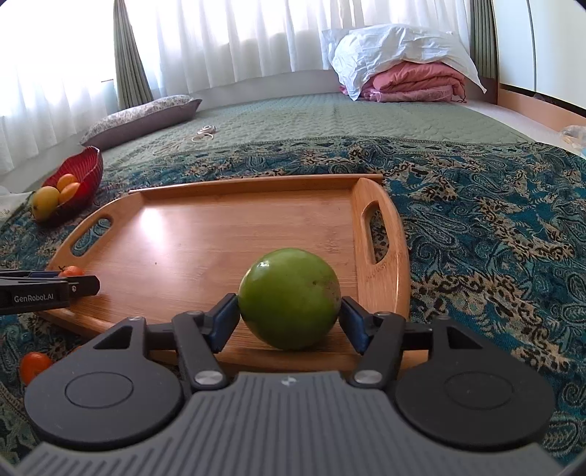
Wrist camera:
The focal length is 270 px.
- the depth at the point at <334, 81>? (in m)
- 1.41 metres
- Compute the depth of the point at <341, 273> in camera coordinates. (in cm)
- 21 centimetres
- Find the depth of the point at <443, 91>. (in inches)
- 40 inches
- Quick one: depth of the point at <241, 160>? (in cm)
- 49 centimetres
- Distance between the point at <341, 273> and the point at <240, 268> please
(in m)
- 0.09 metres
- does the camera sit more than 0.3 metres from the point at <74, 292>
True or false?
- false
